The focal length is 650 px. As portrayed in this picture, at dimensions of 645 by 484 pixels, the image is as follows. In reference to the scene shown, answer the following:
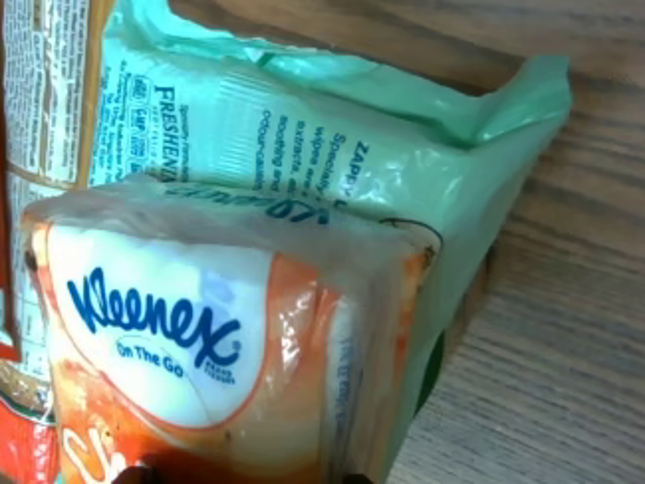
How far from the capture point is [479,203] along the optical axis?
0.296 ft

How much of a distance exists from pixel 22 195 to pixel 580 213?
18.2 cm

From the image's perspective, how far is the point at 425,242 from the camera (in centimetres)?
8.8

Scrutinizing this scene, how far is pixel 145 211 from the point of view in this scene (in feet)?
0.275

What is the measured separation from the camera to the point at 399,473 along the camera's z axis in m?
0.227

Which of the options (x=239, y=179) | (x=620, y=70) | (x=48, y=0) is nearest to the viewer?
(x=239, y=179)

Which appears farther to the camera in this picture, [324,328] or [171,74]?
[171,74]

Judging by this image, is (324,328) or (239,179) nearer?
(324,328)

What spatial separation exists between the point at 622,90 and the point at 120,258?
0.148m

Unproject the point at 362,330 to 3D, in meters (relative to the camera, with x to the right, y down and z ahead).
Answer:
(0.004, 0.010, 0.076)

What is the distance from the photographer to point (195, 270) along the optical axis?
0.075m

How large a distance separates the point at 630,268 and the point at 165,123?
0.140m

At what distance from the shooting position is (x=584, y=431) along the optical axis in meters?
0.200

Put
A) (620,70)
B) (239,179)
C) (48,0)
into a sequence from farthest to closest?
(48,0), (620,70), (239,179)

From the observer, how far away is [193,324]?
77mm

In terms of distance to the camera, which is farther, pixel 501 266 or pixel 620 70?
pixel 501 266

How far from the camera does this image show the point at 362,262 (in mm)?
77

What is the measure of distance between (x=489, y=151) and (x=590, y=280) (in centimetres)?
11.8

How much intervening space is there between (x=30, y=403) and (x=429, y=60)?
19.3cm

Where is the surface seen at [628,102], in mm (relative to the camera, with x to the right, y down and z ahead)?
(78, -36, 177)

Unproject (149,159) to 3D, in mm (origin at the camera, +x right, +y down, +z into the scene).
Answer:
(-28, -13, 103)

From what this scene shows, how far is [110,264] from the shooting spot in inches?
3.11

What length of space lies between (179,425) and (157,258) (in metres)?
0.023
